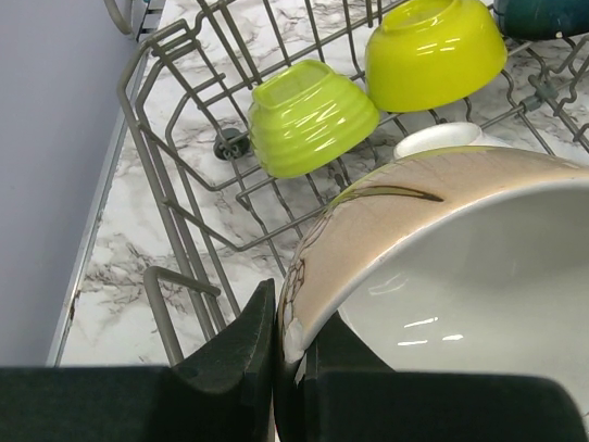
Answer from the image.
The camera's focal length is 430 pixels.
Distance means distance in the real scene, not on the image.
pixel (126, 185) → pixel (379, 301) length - 14.6 in.
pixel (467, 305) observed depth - 6.4 in.
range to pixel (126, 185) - 18.0 in.
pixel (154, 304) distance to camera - 7.1 in.
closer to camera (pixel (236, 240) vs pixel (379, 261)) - Pixel (379, 261).
